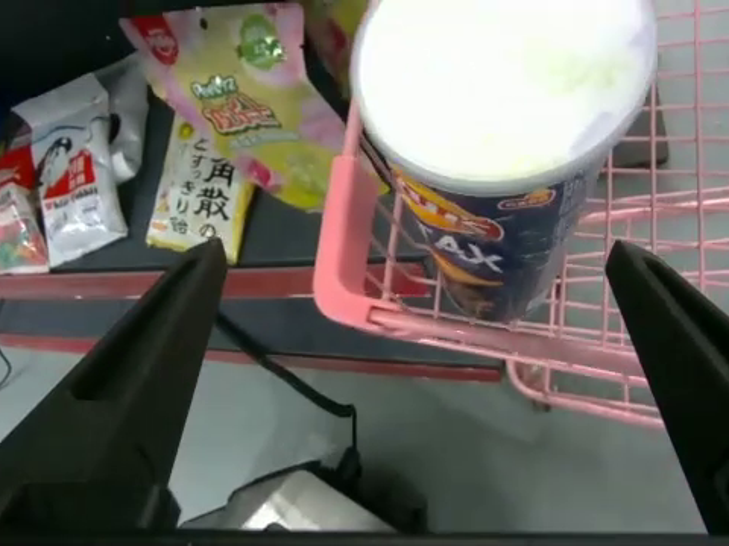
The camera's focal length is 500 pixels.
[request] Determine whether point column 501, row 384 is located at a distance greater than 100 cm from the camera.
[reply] no
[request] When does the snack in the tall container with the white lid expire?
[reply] I can't tell its expiry date from this photo.
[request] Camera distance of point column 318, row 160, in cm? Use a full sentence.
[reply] The distance between the camera and point column 318, row 160 comes out to 41.4 cm.
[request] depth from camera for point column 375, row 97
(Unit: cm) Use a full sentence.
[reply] Point column 375, row 97 lies at roughly 11.9 cm from the camera.
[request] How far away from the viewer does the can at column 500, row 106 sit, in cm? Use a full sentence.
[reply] From where the picture was taken, the can at column 500, row 106 is about 11.1 cm away.
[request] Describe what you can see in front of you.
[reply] A dark blue cylindrical snack container with a white lid is in a pink wire basket between my two black gripper fingers. To the left, several colourful snack and candy packets lie on a dark shelf with a red edge. Below is a grey floor, with a black cable leading to a silver and black object.
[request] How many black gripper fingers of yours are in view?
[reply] Two fingers.
